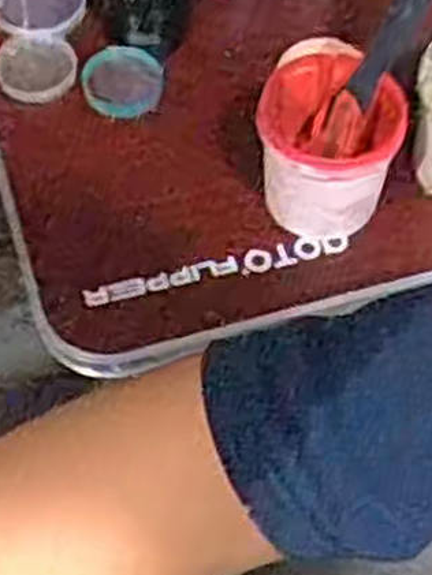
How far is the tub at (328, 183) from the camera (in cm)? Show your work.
Edges: (334, 39), (334, 238)
Physical size ≈ 18.6 cm
Size in pixels = 238 − 39 = 199 px
Focal length ≈ 1090 px
Distance from the camera = focal length × physical size ÷ size in pixels = 1090 × 18.6 ÷ 199 = 101.9 cm
